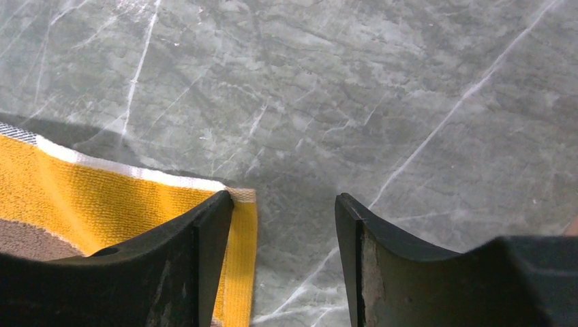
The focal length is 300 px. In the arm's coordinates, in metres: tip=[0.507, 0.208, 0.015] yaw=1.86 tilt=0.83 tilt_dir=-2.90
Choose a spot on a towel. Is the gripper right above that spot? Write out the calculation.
Towel: at (83, 201)
Where the gripper would land: (282, 197)
Gap right in the image: about -0.101 m
Gap up in the image: about -0.001 m
Image right, in the arm's axes = (cos(yaw), sin(yaw)) = (cos(1.86), sin(1.86)) = (-0.285, 0.958)
Image up, in the arm's axes = (-sin(yaw), cos(yaw)) = (-0.958, -0.285)
Move = gap right * image right + gap up * image up = -0.101 * (-0.285, 0.958) + (-0.001) * (-0.958, -0.285) = (0.030, -0.096) m
New position = tip + move = (0.507, 0.208) + (0.030, -0.096) = (0.537, 0.112) m
Length of the move = sqrt(0.030^2 + (-0.096)^2) = 0.101 m
Lined up (within 0.02 m)? 0.101 >= 0.02, so no
